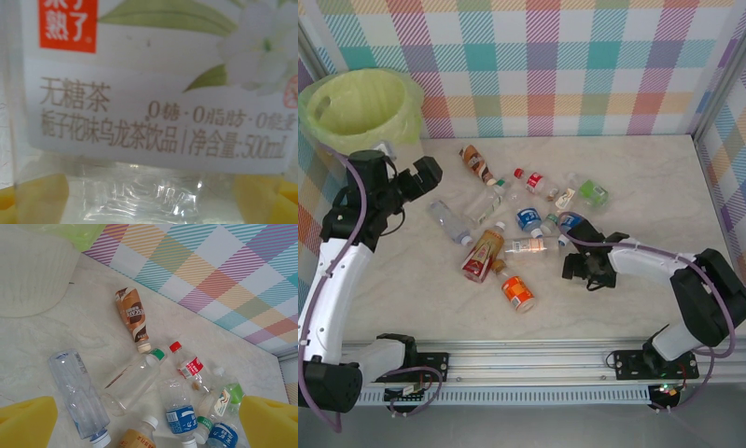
### how far is the hand from the brown-labelled bottle near (x=133, y=312) at the finger tips
In cm, please. Reply in plain English.
The gap from the gripper tips to the brown-labelled bottle near (x=133, y=312) is around 36.3 cm.

